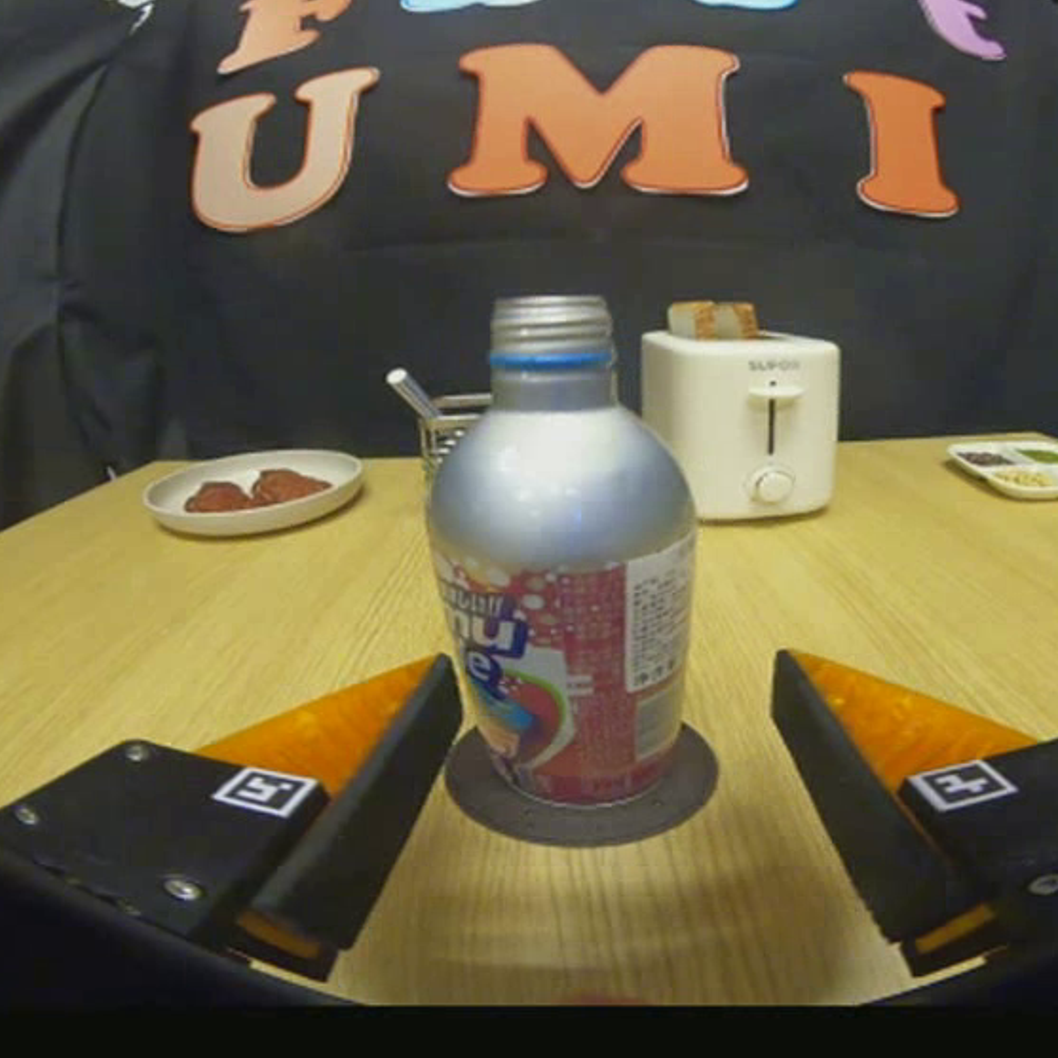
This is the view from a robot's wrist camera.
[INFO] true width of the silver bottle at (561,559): 0.066 meters.
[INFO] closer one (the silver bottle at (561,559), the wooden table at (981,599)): The silver bottle.
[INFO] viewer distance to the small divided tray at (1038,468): 0.498 meters.
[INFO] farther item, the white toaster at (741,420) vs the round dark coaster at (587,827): The white toaster.
